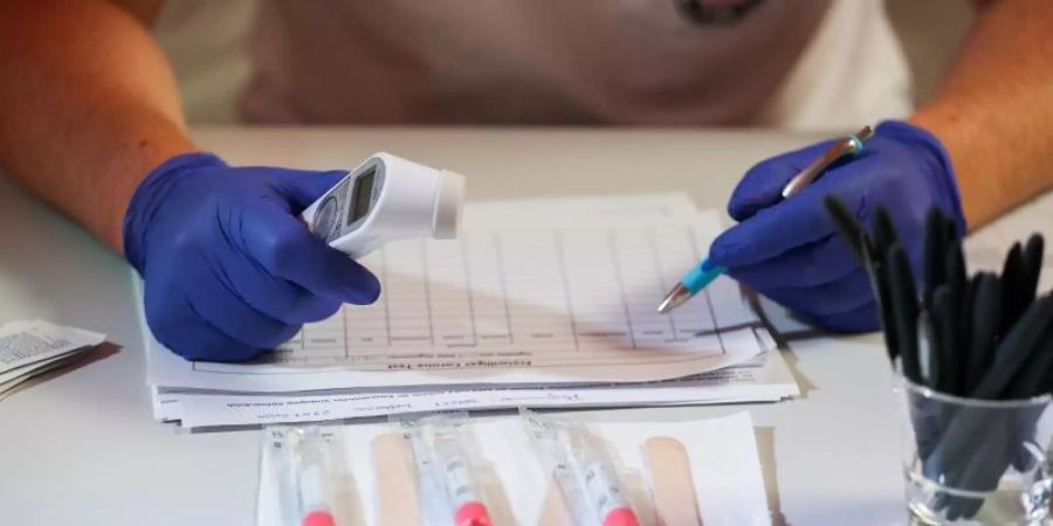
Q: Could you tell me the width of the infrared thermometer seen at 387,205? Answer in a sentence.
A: I'd say 36 millimeters.
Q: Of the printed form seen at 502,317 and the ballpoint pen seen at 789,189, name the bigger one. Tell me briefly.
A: the printed form
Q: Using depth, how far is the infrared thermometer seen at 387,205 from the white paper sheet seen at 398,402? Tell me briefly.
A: approx 114 millimeters
